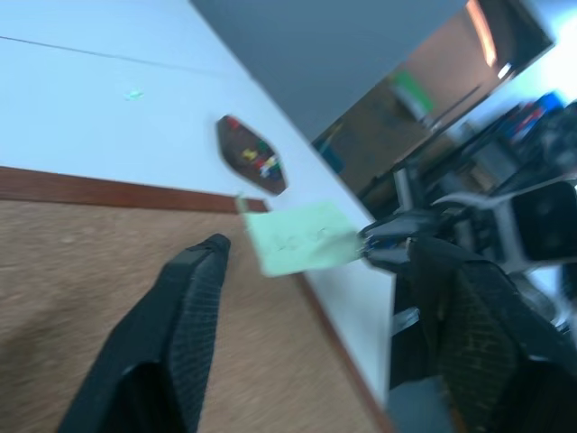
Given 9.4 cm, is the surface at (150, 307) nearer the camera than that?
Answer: Yes
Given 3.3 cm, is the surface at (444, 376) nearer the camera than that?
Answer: No
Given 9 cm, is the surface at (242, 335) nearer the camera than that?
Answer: No
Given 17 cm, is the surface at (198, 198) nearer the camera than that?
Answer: No
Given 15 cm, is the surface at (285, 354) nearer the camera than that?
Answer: No
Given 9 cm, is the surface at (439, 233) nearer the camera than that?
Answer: No
